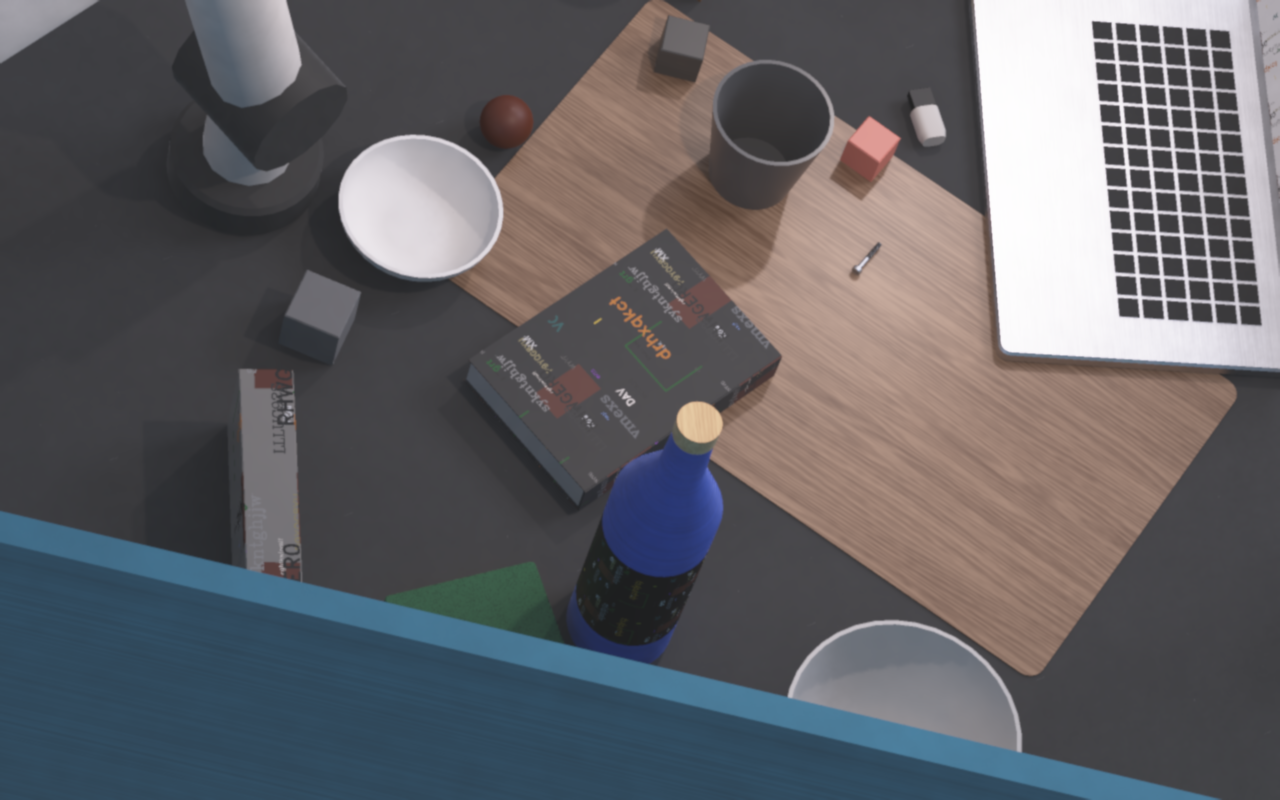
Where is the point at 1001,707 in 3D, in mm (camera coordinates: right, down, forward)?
(252, 214, 3064)

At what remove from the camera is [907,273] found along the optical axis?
3289 millimetres

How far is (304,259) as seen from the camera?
3.205 metres

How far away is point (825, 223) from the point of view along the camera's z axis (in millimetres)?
3297

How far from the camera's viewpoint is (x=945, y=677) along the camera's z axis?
3093 millimetres

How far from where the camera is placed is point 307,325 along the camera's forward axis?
10.273ft

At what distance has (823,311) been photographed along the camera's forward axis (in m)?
3.260

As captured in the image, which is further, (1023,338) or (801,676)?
(1023,338)

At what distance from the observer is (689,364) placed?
318.3 cm

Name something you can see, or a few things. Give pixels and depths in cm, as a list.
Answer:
- bowl (420, 208): 323.6 cm
- bottle (650, 544): 292.8 cm

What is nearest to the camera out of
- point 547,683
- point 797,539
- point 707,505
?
point 547,683

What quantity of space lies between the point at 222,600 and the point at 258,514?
1.292 feet

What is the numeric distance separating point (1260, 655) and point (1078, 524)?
0.531 feet

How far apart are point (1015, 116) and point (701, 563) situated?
55.6cm

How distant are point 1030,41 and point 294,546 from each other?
0.766 metres

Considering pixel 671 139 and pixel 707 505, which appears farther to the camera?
pixel 671 139

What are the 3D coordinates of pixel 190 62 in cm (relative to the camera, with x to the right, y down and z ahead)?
(-31.7, -23.8, 310.0)

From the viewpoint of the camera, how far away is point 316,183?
10.513 ft
